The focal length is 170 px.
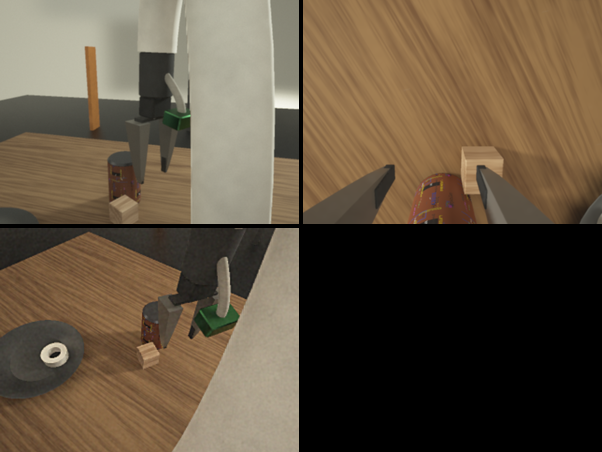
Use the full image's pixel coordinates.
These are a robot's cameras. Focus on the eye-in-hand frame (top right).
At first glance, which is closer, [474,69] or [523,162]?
[474,69]

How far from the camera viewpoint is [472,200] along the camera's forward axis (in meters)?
0.238

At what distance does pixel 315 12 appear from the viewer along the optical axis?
7.63 inches

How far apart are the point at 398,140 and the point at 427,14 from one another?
0.509ft

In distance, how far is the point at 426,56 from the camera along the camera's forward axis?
0.206 metres

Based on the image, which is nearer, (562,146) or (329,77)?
(329,77)

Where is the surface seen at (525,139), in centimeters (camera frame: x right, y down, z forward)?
(9.6, 3.7, 22.8)

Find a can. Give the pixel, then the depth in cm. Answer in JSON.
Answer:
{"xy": [441, 209], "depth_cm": 15.8}

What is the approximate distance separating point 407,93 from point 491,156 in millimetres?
123

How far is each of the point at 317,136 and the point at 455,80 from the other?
0.186 metres

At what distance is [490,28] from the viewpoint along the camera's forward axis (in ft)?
0.672

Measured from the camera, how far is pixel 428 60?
20.7 centimetres

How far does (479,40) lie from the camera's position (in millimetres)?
207

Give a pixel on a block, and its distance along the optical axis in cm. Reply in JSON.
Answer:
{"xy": [479, 159], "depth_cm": 18.7}

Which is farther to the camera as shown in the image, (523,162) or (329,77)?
(523,162)

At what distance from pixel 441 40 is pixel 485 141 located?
0.447ft

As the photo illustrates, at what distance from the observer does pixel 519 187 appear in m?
0.238

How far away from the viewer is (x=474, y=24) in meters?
0.204

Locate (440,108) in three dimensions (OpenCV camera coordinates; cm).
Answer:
(-1.5, -0.5, 21.6)
